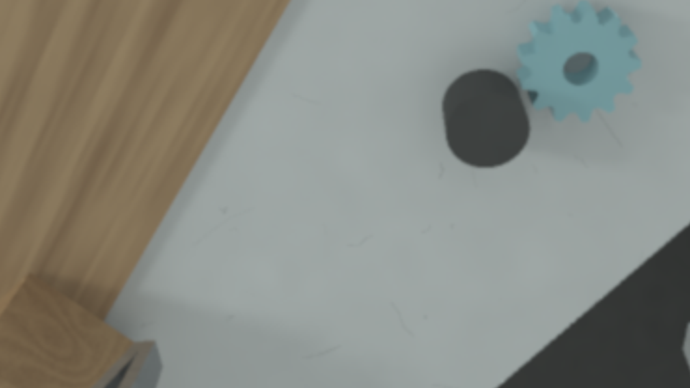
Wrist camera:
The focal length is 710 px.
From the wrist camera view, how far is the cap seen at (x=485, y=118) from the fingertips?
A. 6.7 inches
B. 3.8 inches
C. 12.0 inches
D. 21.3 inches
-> B. 3.8 inches
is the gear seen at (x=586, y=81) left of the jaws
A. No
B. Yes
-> A. No
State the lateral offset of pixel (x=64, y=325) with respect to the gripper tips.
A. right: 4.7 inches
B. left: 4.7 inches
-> B. left: 4.7 inches
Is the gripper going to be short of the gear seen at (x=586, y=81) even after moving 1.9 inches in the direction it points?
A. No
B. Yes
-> B. Yes
